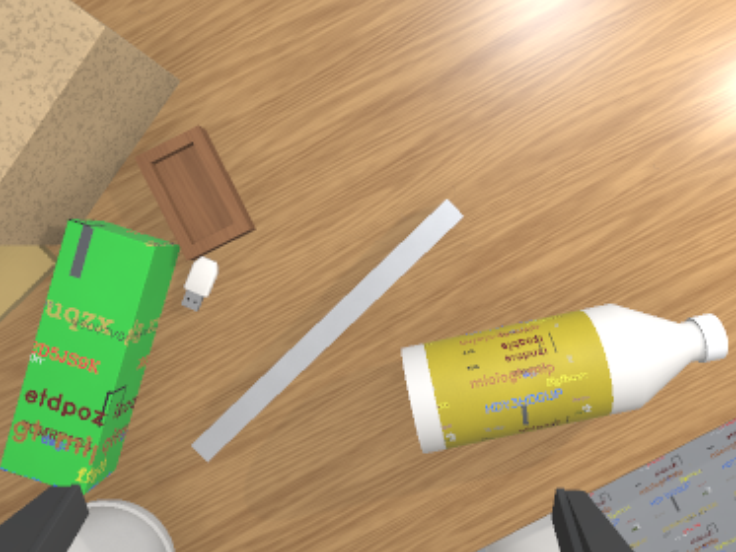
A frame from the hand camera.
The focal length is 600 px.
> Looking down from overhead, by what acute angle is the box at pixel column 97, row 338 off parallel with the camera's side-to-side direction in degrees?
approximately 72 deg
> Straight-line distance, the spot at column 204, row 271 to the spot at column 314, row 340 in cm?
approximately 9.2 cm
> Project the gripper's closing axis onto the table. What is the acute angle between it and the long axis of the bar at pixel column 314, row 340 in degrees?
approximately 44 deg
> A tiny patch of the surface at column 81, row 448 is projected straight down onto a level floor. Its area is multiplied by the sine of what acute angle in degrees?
approximately 90 deg
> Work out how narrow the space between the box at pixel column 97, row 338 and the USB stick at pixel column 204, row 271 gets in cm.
approximately 1.1 cm
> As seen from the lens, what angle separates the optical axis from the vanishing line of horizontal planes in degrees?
approximately 85 deg
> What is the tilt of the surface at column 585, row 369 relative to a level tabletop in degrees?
approximately 9 deg
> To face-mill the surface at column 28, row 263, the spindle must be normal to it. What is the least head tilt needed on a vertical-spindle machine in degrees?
approximately 0 deg
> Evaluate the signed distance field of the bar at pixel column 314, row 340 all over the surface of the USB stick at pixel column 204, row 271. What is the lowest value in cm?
approximately 6.5 cm
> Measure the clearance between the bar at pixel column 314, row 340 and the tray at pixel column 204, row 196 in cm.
approximately 7.7 cm
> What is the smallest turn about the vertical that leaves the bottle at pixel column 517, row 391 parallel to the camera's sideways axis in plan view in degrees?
approximately 13 deg
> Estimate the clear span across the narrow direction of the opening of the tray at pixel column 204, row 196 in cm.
approximately 3.2 cm
